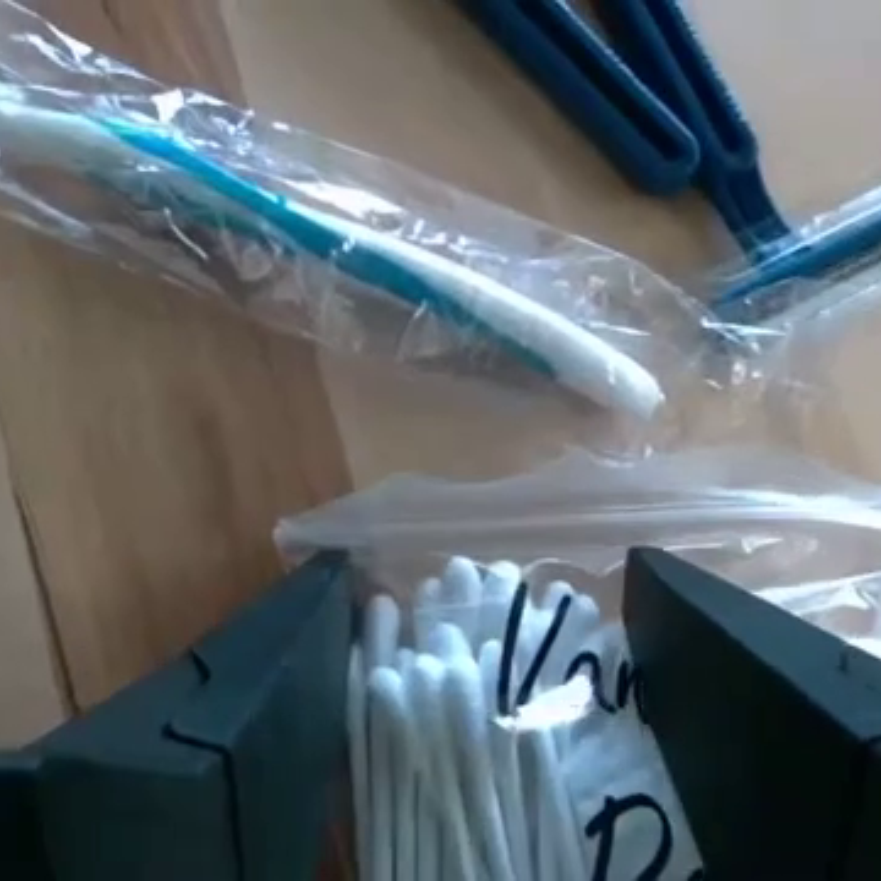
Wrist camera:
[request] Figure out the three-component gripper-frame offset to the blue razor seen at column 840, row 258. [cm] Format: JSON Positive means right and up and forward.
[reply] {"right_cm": 5.6, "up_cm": 3.9, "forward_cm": 3.2}
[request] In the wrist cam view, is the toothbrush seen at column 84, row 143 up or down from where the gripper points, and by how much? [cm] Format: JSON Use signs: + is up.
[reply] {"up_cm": 5.6}
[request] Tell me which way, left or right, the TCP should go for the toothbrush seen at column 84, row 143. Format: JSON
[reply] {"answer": "left"}
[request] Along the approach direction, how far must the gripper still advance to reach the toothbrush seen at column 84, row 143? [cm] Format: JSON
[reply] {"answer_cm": 1.4}
